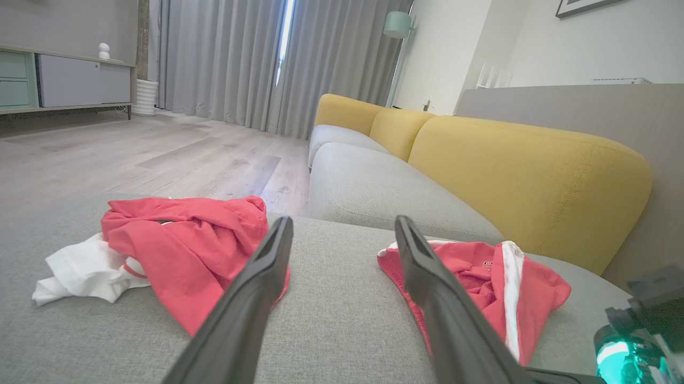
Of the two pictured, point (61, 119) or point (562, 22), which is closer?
point (562, 22)

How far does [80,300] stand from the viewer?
0.210 meters

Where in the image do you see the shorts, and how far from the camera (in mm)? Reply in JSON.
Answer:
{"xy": [480, 272], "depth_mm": 350}

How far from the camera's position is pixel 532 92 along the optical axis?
122.1 centimetres

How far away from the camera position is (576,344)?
29.6 cm

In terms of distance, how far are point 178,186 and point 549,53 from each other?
7.222 ft

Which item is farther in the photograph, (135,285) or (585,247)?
(585,247)

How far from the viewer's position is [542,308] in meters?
0.311

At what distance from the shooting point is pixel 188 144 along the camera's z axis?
2.091m

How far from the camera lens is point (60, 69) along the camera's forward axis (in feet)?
5.087

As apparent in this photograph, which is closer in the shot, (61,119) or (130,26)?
(61,119)

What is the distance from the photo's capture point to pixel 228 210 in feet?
1.008

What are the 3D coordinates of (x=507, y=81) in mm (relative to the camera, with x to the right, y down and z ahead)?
(1143, -846, 1764)

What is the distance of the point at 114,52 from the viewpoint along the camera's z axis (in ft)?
7.879

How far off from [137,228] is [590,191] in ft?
3.088

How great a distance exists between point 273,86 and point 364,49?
50.08 inches

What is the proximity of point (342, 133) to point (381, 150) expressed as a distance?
0.458 metres

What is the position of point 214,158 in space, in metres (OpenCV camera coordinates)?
(-0.938, -0.333, 1.905)
